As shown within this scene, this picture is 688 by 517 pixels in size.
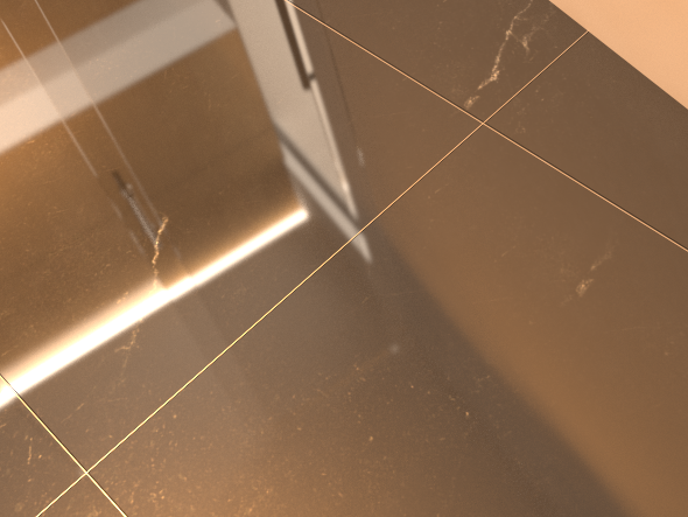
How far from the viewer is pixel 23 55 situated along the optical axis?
97.5 inches

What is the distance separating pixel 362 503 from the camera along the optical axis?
1679 mm

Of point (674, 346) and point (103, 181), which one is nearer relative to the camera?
point (674, 346)

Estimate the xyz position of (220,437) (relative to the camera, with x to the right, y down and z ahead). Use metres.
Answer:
(-0.21, 0.30, 1.80)

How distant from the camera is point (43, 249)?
6.95 feet

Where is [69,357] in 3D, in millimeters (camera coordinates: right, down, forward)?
(-500, 181, 1956)

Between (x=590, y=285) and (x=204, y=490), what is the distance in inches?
29.6

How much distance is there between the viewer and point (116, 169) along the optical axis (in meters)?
2.21

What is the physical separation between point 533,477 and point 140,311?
803 mm

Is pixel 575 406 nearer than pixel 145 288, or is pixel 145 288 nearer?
pixel 575 406

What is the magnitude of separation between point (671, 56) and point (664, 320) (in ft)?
1.80

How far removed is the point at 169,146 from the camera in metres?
2.22

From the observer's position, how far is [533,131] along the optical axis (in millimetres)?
2054

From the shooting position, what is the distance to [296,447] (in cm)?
176

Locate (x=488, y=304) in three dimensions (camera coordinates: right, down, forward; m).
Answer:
(0.26, 0.08, 1.84)

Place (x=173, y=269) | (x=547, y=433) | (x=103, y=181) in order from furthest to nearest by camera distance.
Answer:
(x=103, y=181)
(x=173, y=269)
(x=547, y=433)

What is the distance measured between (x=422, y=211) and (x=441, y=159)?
5.3 inches

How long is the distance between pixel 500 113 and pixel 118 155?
31.9 inches

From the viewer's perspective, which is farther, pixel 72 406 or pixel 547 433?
pixel 72 406

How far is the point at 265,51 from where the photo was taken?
233 centimetres

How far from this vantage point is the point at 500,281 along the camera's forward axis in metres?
1.87

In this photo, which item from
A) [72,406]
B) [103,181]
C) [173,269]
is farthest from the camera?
[103,181]

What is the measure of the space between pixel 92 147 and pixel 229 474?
33.5 inches
